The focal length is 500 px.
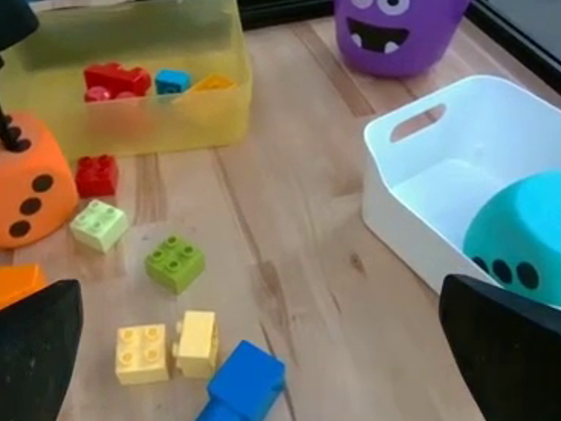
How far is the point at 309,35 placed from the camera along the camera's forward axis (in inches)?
24.17

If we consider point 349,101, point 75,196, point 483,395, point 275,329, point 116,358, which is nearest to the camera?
point 483,395

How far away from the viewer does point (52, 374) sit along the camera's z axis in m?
0.086

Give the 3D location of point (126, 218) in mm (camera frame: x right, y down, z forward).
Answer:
(-125, 6, 392)

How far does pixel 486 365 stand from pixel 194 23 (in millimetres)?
530

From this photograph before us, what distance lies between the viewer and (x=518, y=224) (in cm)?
30.4

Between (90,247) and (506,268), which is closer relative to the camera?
(506,268)

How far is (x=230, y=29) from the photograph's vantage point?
553 millimetres

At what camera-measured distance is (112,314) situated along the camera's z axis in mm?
347

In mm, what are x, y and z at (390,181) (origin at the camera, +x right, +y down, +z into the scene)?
(90, -24, 427)

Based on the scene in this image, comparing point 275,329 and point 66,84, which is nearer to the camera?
point 275,329

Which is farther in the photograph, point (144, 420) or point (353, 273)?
point (353, 273)

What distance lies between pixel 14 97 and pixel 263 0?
333 mm

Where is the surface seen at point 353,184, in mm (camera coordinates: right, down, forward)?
(62, -22, 441)

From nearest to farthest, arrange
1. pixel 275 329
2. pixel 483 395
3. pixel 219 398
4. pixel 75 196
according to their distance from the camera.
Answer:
pixel 483 395 → pixel 219 398 → pixel 275 329 → pixel 75 196

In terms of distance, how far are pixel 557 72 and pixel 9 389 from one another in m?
0.591

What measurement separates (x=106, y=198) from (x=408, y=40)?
32.4 centimetres

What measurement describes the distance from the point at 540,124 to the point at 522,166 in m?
0.041

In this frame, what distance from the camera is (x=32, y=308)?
0.274ft

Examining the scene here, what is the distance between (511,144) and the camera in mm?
432

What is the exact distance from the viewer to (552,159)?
0.407 meters

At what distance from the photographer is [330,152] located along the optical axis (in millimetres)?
470

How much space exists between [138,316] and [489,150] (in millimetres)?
320
